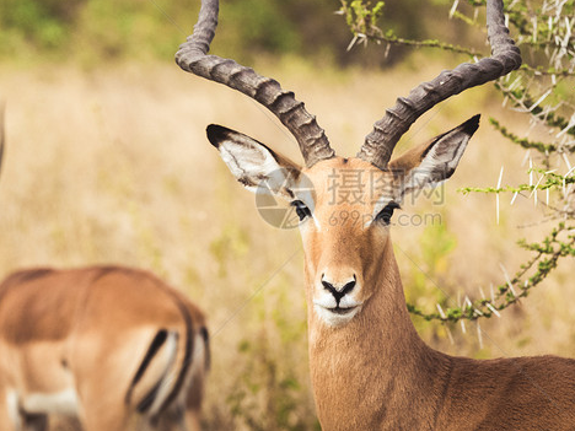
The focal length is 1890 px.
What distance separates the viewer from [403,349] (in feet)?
22.0

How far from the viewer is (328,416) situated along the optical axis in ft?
21.7

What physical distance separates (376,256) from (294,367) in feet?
19.9

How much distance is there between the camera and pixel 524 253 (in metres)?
15.6

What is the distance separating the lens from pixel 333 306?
6.12 metres

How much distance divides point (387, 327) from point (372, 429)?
16.1 inches

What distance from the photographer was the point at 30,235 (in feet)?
63.8

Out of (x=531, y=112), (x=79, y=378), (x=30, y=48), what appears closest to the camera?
(x=531, y=112)

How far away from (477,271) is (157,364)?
5137 millimetres

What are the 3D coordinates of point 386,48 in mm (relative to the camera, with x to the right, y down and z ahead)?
(445, -752, 8500)

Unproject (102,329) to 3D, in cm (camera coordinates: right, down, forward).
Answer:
(-110, 68, 1136)

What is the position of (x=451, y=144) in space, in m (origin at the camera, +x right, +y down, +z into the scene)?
(0.61, -0.27, 7.08)

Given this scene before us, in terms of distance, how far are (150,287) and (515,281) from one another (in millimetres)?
4250

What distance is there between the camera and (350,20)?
7.91m

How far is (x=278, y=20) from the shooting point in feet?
122

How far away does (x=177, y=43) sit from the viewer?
35.0 metres

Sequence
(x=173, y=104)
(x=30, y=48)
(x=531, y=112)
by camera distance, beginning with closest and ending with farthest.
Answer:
(x=531, y=112), (x=173, y=104), (x=30, y=48)

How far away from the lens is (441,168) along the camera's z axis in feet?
23.6

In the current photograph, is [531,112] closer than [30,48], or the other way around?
[531,112]

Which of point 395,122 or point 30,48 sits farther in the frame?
point 30,48

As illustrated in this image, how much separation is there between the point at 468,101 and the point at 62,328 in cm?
1060

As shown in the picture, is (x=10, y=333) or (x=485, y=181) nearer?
(x=10, y=333)

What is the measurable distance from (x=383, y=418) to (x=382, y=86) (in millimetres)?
21119
